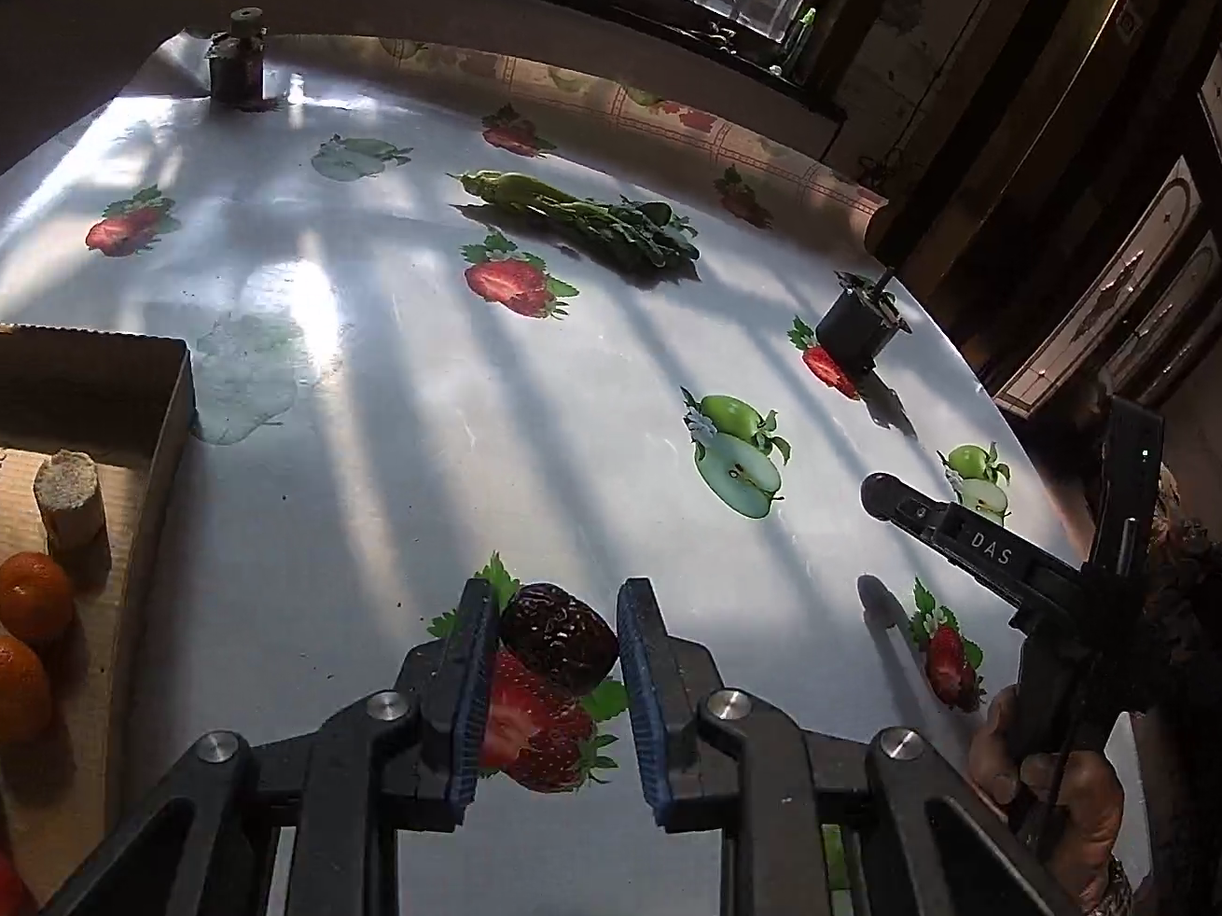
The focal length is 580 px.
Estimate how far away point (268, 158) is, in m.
0.368
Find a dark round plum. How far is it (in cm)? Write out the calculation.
Location: (548, 626)
Edges: (508, 604), (609, 671)
Span in pixels = sqrt((609 - 508)^2 + (671 - 604)^2) = 121 px
True span ≈ 2.6 cm
Depth = focal length * true span / span in pixels = 580 * 2.6 / 121 = 12.5 cm
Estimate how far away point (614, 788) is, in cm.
18.3
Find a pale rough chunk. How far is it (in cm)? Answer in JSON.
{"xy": [65, 487], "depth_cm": 15.3}
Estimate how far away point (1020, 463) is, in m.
0.392
